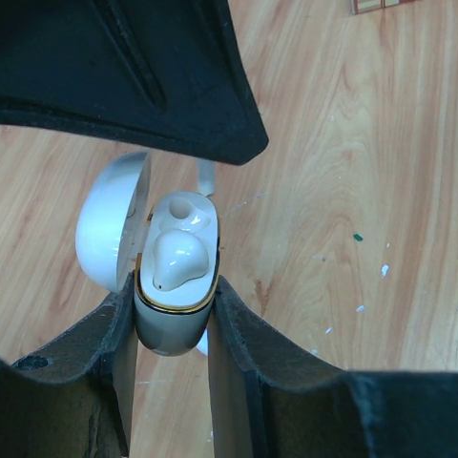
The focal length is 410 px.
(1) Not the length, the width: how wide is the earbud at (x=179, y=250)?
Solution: Around 1.4 centimetres
